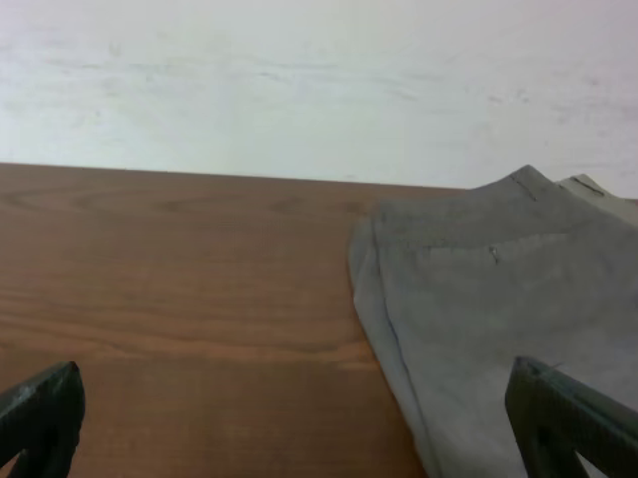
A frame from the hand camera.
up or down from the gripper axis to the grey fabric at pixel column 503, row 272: down
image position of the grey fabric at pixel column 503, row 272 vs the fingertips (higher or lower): higher
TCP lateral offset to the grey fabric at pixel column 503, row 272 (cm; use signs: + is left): -19.9
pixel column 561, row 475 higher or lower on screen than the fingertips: lower
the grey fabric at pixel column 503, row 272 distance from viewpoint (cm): 40.8
